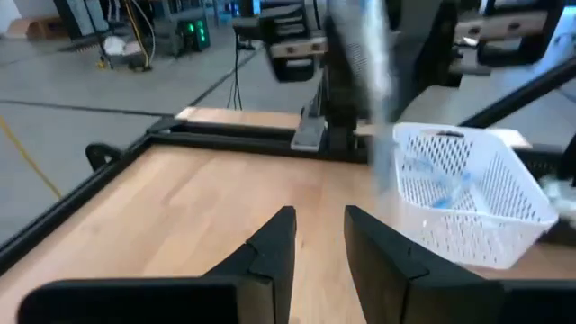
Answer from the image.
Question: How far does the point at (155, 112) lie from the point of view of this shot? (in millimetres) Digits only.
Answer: 2757

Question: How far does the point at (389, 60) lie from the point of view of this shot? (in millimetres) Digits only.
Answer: 156

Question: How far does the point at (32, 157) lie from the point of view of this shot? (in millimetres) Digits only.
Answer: 2164

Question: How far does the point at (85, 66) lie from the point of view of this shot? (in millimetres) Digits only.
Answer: 4094

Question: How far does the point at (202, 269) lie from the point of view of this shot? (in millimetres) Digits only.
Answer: 334

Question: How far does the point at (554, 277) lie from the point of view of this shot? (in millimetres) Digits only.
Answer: 315

